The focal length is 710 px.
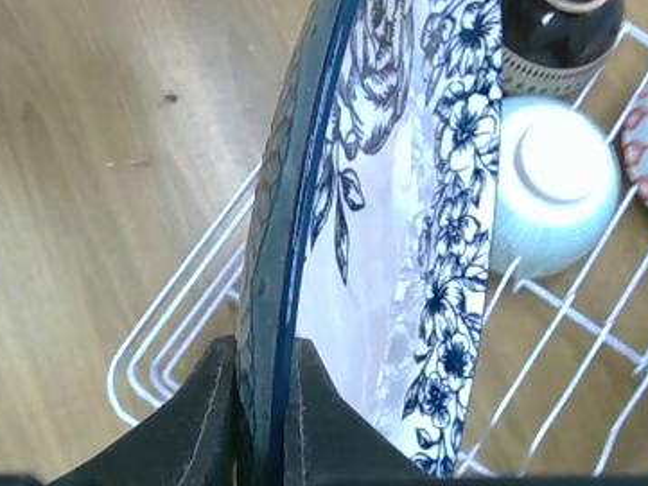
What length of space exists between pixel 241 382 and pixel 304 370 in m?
0.01

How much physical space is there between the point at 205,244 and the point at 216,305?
0.125 ft

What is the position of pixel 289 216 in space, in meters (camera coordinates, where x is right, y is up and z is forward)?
(-0.005, 0.004, 0.102)

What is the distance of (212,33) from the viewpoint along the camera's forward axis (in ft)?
1.49

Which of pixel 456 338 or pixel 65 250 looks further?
pixel 65 250

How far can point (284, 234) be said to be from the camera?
0.336 ft

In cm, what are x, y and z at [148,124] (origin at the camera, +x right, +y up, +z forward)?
(-11.0, 7.4, 43.6)

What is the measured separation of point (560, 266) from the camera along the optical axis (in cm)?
41.0

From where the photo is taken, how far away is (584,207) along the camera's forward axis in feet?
1.28

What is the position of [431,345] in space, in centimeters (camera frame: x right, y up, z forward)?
(4.1, -3.9, 27.1)

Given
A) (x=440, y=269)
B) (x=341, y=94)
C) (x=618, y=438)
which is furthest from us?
(x=618, y=438)

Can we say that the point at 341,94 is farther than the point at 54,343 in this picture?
No

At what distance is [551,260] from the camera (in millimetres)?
405

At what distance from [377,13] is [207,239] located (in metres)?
0.27

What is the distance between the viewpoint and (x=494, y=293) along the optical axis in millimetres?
449

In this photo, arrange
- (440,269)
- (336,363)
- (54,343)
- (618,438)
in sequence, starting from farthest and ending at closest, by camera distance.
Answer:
(618,438) > (54,343) > (440,269) > (336,363)

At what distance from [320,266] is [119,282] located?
284mm

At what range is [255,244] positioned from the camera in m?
0.11

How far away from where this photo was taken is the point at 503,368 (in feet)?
1.45

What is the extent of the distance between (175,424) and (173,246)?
34.0cm

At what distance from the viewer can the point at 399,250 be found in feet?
0.76

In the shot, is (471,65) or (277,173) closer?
(277,173)

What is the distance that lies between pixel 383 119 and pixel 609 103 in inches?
13.66
